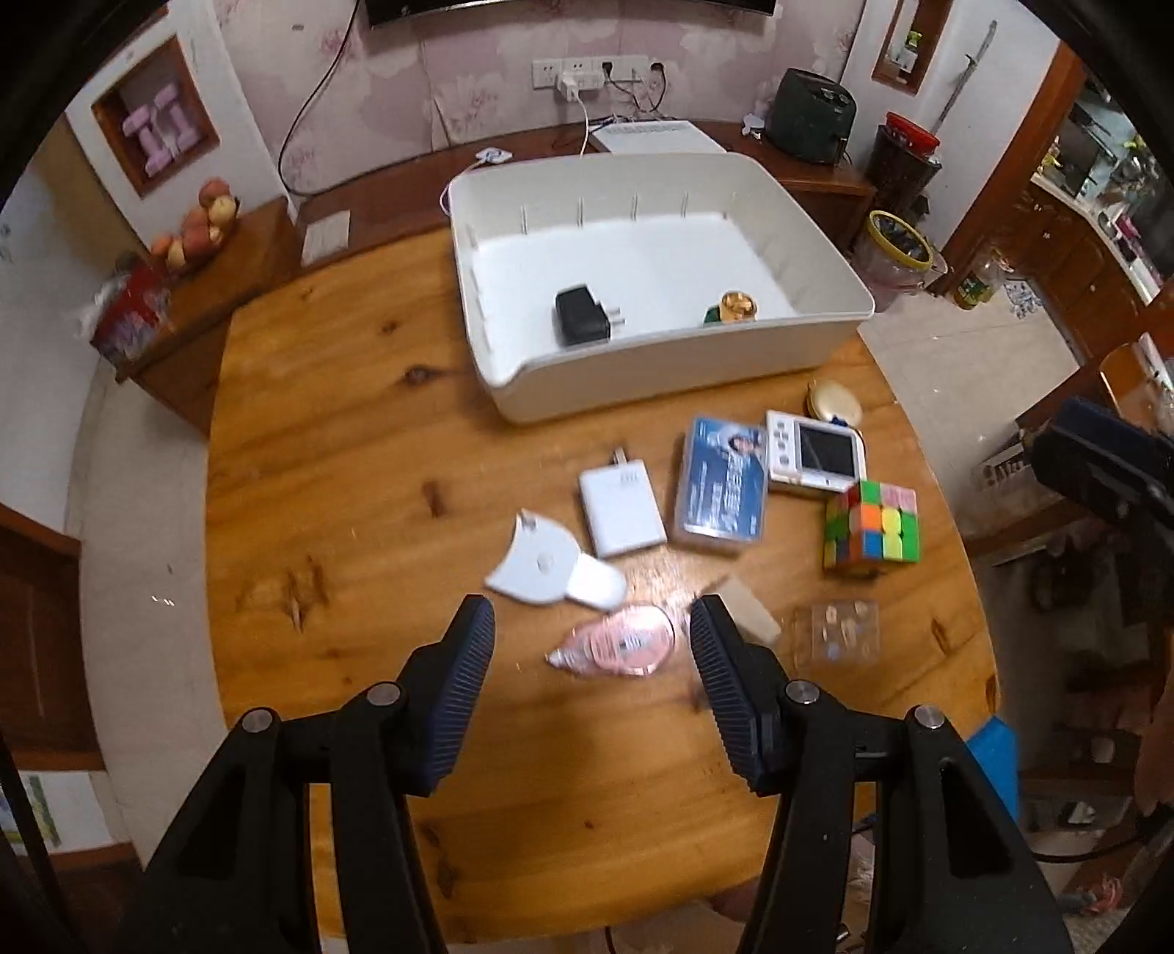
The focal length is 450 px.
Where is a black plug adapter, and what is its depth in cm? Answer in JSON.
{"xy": [582, 315], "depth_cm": 33.4}
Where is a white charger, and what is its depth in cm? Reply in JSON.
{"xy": [621, 505], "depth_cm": 28.1}
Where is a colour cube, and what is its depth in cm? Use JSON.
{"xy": [871, 525], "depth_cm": 25.1}
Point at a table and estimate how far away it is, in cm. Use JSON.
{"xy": [329, 441], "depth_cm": 31.8}
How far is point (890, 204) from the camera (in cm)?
105.2
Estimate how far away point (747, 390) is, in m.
0.343
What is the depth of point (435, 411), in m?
0.329
